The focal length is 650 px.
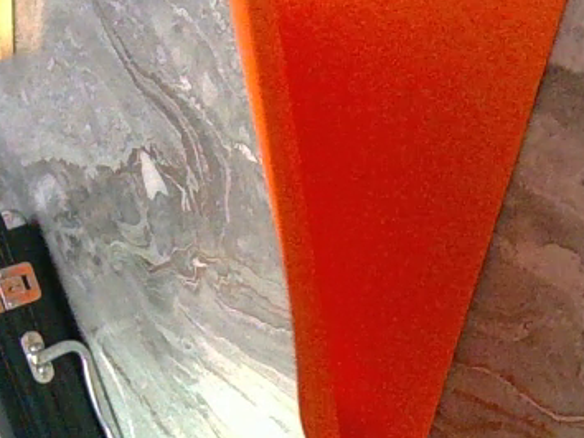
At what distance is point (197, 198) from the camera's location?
8.04 inches

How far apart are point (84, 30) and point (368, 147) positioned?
18.2 centimetres

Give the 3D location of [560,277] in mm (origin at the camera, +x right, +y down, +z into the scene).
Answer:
(40, 9, 95)

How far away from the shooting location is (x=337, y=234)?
0.10m

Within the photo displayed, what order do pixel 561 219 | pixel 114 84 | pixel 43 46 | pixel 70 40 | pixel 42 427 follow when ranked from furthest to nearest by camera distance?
pixel 42 427
pixel 43 46
pixel 70 40
pixel 114 84
pixel 561 219

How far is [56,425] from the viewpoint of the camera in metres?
0.44

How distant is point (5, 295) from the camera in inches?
17.03

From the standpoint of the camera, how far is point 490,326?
11.1 cm

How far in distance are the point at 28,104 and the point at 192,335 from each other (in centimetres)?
19.5

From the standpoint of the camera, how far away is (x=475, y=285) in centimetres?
11.1

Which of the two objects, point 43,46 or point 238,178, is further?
point 43,46

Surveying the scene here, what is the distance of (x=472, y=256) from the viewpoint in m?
0.10

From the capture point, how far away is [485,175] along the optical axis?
9.6 centimetres

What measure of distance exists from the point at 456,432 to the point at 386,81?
7.5 centimetres

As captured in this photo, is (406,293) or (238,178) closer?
(406,293)

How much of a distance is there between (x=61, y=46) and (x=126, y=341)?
15.8cm

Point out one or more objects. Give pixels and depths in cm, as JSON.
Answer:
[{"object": "paper", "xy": [408, 173], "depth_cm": 9.8}]

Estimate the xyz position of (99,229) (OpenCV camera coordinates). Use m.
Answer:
(-0.095, 0.005, 0.321)
